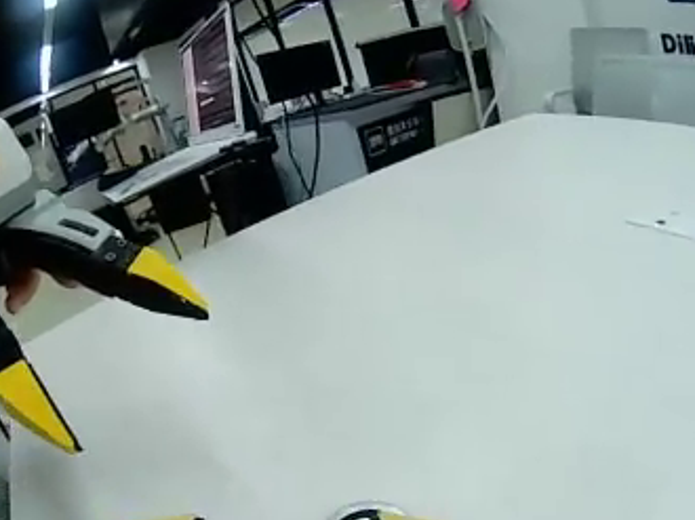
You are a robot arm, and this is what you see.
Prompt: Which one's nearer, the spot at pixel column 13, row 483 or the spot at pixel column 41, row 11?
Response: the spot at pixel column 13, row 483

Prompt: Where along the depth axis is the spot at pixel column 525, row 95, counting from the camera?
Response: 7.2 ft

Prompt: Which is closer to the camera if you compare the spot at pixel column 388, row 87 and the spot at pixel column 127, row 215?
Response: the spot at pixel column 388, row 87

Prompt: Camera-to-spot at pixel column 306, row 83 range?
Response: 8.5 ft

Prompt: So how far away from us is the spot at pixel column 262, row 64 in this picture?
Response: 8.0 ft

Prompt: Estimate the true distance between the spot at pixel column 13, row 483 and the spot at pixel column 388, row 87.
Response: 8.2 ft

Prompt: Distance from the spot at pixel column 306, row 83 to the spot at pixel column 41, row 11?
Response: 8.9 ft

